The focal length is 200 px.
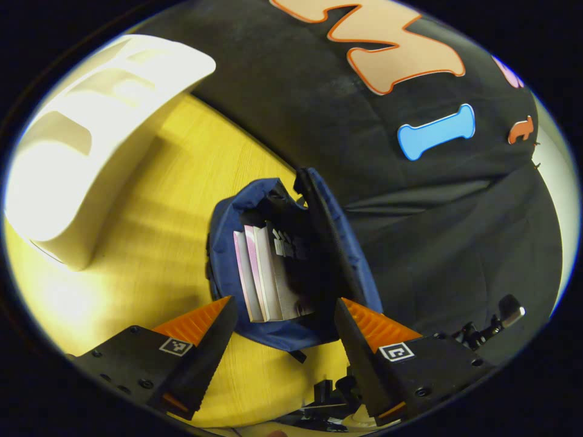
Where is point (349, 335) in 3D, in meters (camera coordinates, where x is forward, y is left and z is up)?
(0.097, -0.036, -0.083)

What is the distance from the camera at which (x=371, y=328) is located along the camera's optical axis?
91 mm

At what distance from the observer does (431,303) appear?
58.1 centimetres

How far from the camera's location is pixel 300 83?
12.21 inches

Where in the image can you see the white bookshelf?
(90, 139)

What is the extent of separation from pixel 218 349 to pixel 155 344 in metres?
0.04

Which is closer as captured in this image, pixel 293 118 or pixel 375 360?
pixel 375 360

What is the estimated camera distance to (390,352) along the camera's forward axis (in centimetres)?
5.8

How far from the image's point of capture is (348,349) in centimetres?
9.2

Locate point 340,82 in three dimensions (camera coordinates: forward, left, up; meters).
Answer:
(0.296, -0.100, 0.316)

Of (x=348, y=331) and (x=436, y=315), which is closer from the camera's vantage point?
(x=348, y=331)

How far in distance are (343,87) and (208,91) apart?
0.29 m

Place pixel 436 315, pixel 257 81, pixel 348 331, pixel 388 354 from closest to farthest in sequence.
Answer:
pixel 388 354
pixel 348 331
pixel 257 81
pixel 436 315

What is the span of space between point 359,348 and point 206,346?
0.263ft

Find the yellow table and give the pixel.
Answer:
(157, 200)

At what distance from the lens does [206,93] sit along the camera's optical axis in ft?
1.08

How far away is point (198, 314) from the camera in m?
0.10

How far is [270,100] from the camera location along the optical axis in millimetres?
356

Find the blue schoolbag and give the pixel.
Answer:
(291, 328)

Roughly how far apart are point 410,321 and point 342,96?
3.416 feet
